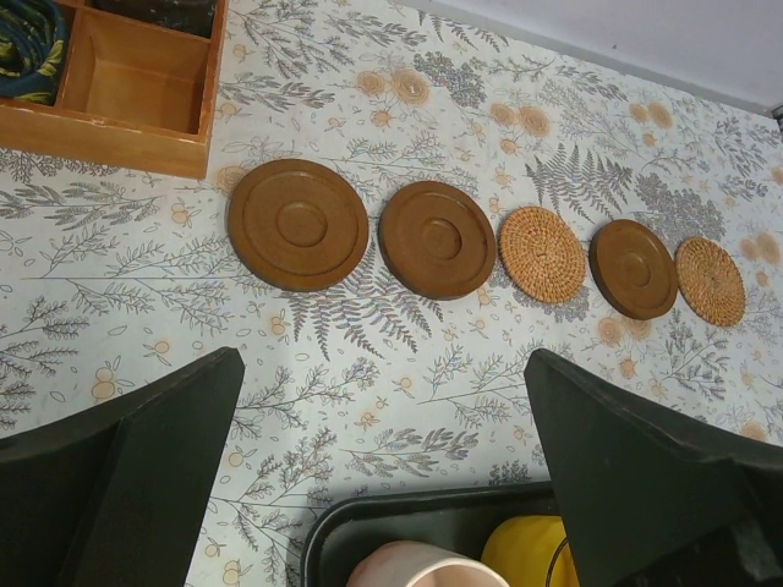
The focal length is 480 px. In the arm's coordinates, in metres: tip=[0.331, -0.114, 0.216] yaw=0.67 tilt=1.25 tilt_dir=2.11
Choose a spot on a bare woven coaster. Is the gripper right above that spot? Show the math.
Bare woven coaster: at (542, 253)
Spot straight below the gripper: (278, 421)
Error right in the picture ≈ 0.233 m
Error up in the picture ≈ 0.164 m
Picture right, in the arm's axes = (cos(yaw), sin(yaw)) = (cos(0.67), sin(0.67)) = (0.784, 0.621)
Picture up, in the arm's axes = (-sin(yaw), cos(yaw)) = (-0.621, 0.784)
Move = error right × picture right + error up × picture up = 0.233 × (0.784, 0.621) + 0.164 × (-0.621, 0.784) = (0.081, 0.273) m
Goal = tip + move = (0.331, -0.114) + (0.081, 0.273) = (0.412, 0.159) m
Distance to move = √(0.081² + 0.273²) = 0.285 m
Lined up (within 0.02 m)? 0.285 ≥ 0.02, so no
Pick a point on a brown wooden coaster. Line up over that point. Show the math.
Brown wooden coaster: at (297, 219)
Spot straight below the gripper: (278, 421)
Error right in the picture ≈ 0.001 m
Error up in the picture ≈ 0.154 m
Picture right, in the arm's axes = (cos(yaw), sin(yaw)) = (cos(0.67), sin(0.67)) = (0.784, 0.621)
Picture up, in the arm's axes = (-sin(yaw), cos(yaw)) = (-0.621, 0.784)
Move = error right × picture right + error up × picture up = 0.001 × (0.784, 0.621) + 0.154 × (-0.621, 0.784) = (-0.095, 0.121) m
Goal = tip + move = (0.331, -0.114) + (-0.095, 0.121) = (0.236, 0.007) m
Distance to move = √((-0.095)² + 0.121²) = 0.154 m
Lined up to begin with (within 0.02 m)? 0.154 ≥ 0.02, so no
